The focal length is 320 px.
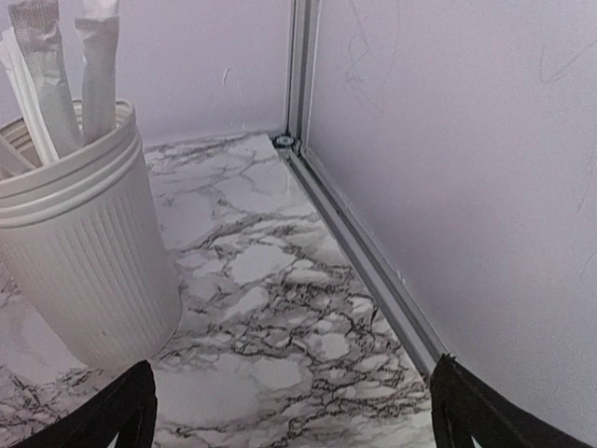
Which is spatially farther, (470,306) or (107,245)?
(470,306)

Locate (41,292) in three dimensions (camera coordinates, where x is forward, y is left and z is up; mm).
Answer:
(130, 130, -37)

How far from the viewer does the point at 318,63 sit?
42.9 centimetres

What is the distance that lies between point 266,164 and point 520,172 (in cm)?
29.8

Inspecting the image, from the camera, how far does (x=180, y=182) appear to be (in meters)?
0.367

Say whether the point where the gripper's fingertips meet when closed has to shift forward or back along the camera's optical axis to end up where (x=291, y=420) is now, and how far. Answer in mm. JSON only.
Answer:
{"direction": "forward", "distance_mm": 80}

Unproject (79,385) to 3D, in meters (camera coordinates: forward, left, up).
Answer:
(0.171, 0.148, -0.115)

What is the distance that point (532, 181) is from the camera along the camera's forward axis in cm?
16.5

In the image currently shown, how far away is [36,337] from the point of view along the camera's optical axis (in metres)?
0.192

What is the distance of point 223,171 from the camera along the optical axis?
0.390 m

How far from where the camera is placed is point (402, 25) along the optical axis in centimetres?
24.9

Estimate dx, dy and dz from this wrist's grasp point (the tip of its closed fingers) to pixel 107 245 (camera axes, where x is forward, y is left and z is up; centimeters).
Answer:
(4.4, 8.9, 4.0)

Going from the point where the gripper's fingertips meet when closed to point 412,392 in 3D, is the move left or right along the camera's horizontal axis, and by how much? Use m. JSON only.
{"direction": "right", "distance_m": 0.082}

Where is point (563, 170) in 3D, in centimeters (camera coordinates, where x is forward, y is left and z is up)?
(14.0, -16.1, 3.0)

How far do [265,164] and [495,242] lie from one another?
0.941 ft

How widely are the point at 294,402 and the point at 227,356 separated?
56 millimetres

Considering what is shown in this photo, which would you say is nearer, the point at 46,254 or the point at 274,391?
the point at 46,254

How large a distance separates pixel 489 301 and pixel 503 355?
1.75 inches

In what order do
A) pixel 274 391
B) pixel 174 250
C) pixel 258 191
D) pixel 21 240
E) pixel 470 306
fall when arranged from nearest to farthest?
1. pixel 21 240
2. pixel 274 391
3. pixel 470 306
4. pixel 174 250
5. pixel 258 191

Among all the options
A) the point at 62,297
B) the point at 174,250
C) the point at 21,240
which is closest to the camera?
the point at 21,240

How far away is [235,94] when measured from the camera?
466mm

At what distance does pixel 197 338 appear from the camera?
0.215 meters

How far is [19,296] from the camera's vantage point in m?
0.218

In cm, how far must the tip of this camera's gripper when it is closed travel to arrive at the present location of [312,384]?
11.5

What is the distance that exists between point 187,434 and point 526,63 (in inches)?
12.25

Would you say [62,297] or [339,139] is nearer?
[62,297]

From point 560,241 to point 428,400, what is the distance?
0.135 meters
